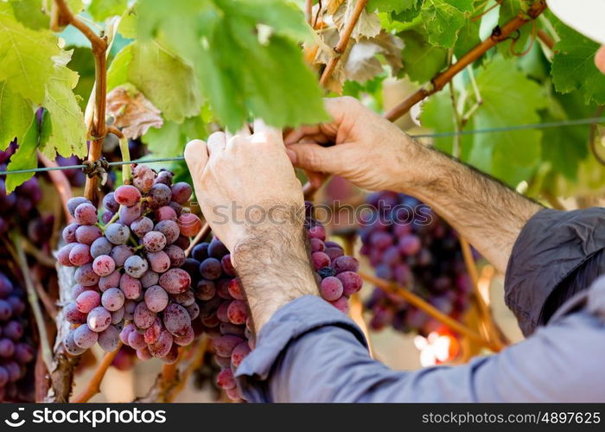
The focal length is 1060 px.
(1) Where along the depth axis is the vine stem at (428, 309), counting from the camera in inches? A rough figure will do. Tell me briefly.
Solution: It's about 61 inches away.
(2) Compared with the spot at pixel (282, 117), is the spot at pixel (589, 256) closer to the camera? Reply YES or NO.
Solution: NO
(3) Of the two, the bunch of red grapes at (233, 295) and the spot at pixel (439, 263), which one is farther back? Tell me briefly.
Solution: The spot at pixel (439, 263) is the farther one.
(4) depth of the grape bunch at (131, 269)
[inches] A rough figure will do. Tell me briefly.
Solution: About 42 inches from the camera.
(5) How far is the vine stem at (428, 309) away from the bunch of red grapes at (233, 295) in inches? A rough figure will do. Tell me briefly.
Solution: They're about 21 inches apart.
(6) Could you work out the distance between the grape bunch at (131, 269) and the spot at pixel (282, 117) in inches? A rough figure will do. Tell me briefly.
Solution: Just about 10 inches.
